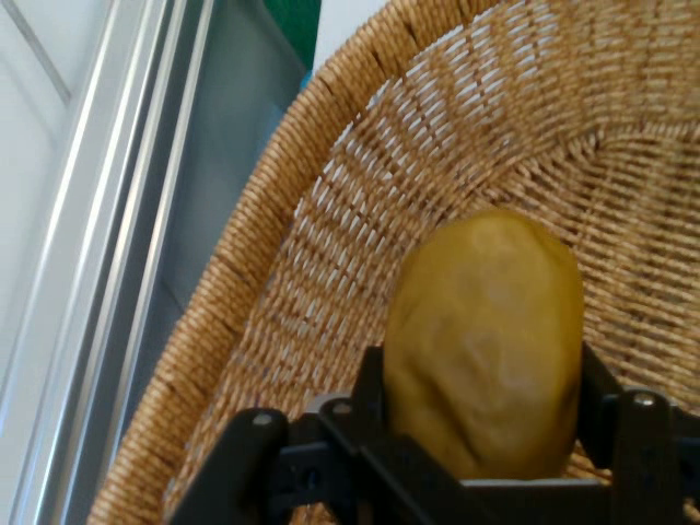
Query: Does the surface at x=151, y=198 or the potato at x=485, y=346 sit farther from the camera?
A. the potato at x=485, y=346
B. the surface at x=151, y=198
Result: B.
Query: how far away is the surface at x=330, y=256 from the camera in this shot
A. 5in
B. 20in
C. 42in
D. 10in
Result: D.
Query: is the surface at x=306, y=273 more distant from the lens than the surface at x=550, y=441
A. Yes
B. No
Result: A.
